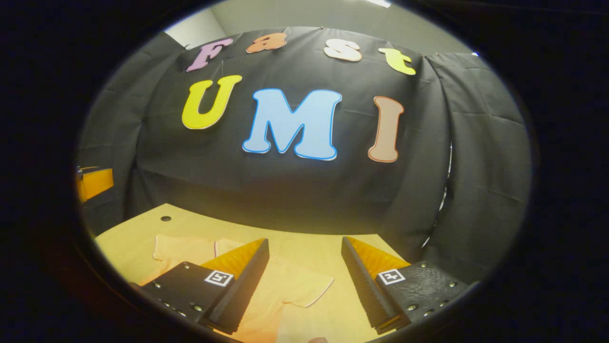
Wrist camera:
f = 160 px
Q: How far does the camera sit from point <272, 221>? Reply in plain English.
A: Approximately 587 millimeters.
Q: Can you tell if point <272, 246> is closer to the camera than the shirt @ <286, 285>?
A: no
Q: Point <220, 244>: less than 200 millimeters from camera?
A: no
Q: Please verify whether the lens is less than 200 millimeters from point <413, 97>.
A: no
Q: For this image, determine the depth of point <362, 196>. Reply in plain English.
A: Approximately 588 millimeters.
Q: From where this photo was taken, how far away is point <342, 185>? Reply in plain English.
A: 571 millimeters or so.
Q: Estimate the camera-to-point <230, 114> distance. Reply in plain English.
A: Depth: 515 millimeters.
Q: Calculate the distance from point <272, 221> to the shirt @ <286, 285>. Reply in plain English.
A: Looks like 324 millimeters.
